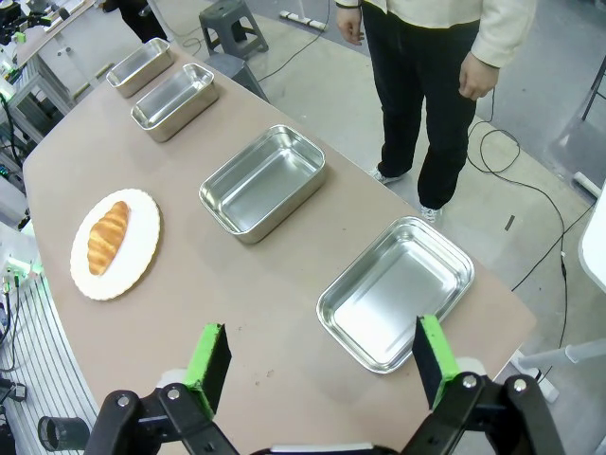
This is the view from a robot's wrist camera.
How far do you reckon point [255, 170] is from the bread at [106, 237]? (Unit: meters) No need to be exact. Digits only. 0.3
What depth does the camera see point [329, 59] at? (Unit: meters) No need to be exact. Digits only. 2.0
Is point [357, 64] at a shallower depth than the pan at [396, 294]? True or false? False.
